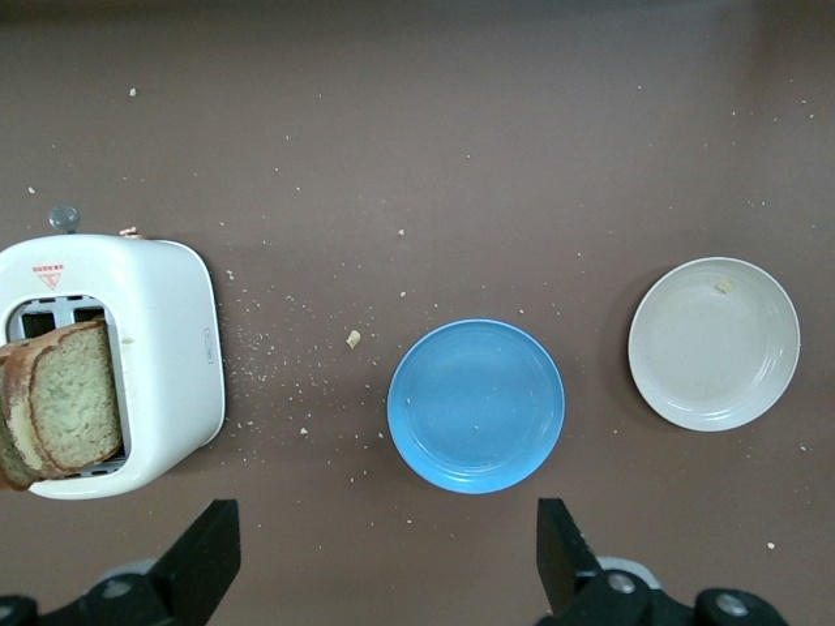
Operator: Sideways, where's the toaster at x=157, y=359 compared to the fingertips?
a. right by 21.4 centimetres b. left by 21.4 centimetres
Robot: b. left by 21.4 centimetres
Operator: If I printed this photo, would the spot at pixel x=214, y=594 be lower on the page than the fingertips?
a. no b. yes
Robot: b. yes
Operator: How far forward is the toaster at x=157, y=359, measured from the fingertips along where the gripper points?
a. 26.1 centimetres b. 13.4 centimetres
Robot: a. 26.1 centimetres
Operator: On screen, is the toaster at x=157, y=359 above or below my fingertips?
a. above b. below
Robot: a. above
